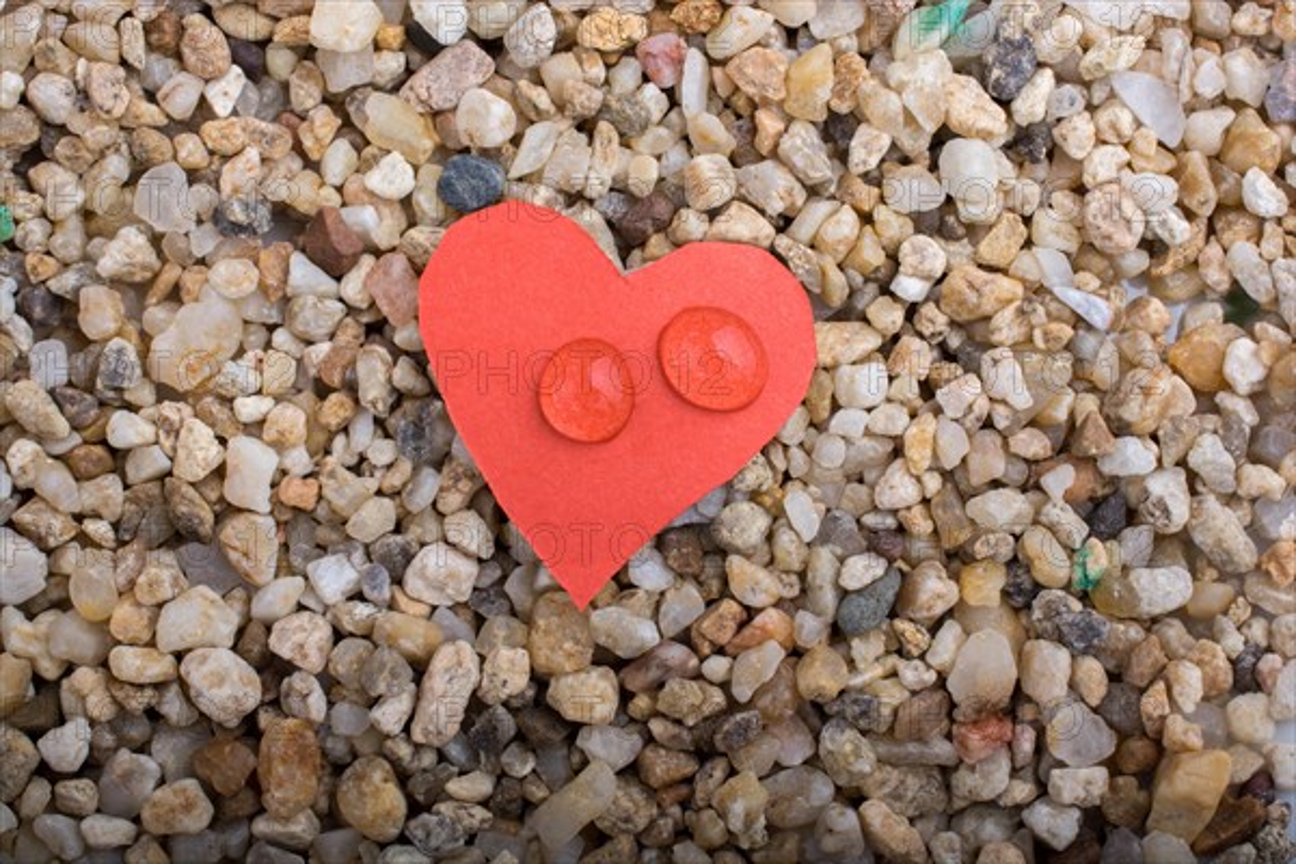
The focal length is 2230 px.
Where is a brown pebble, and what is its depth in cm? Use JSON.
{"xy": [288, 767], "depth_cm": 26.6}
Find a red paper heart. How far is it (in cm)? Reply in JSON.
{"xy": [584, 297], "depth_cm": 26.7}
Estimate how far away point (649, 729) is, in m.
0.271
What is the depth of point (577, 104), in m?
0.273
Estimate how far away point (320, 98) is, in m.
0.276
